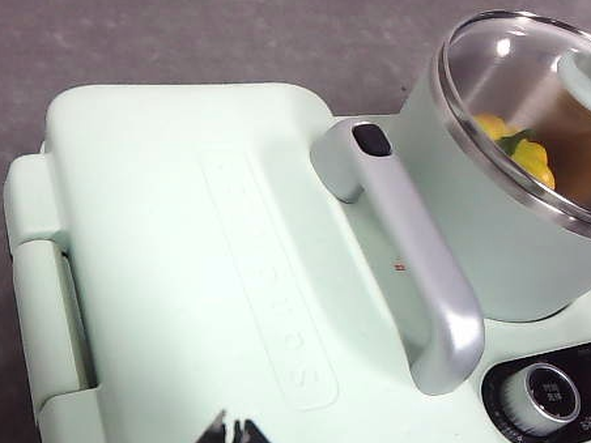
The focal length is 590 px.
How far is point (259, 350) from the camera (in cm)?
25.7
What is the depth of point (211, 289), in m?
0.268
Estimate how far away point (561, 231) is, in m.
0.280
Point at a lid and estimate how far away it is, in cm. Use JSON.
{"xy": [540, 94], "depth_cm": 35.5}
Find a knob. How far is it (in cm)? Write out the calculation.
Pixel: (540, 399)
Opposite edges: (507, 416), (572, 382)
Apparent span = sqrt((572 - 507)**2 + (416 - 382)**2) = 73 px
Real span ~ 3.8 cm
Depth = focal length * real span / apparent span = 590 * 3.8 / 73 = 30.7 cm
